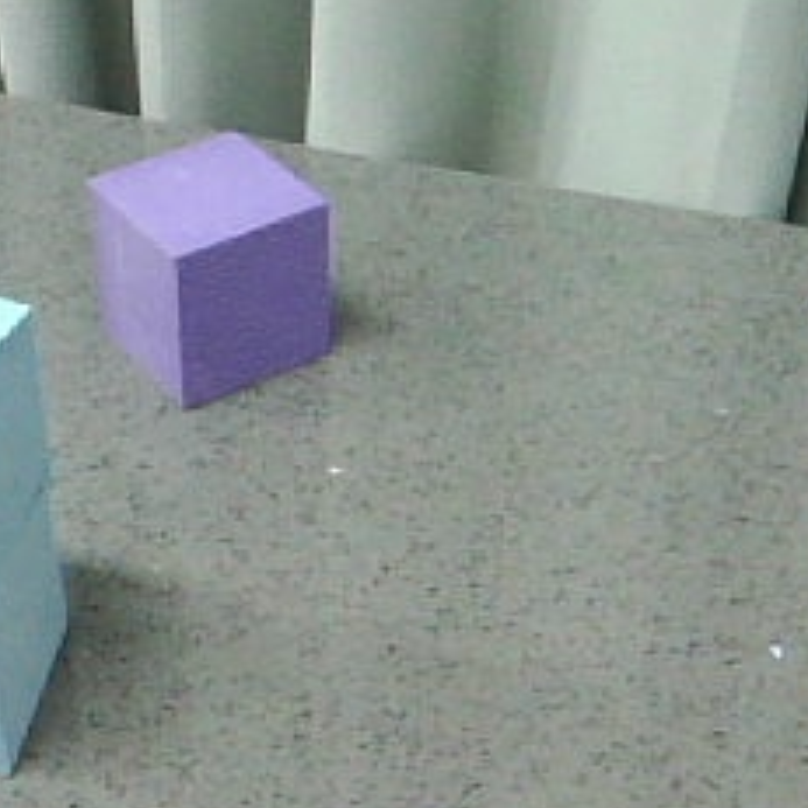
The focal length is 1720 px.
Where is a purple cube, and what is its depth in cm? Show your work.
Position in the image: (211, 232)
Opposite edges: (178, 152), (257, 380)
Apparent size = sqrt((257 - 178)**2 + (380 - 152)**2) = 241 px
True size ~ 8.0 cm
Depth = focal length * true size / apparent size = 1720 * 8.0 / 241 = 57.1 cm
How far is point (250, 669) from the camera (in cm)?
49.4
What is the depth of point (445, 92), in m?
0.699
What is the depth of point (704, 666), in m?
0.489
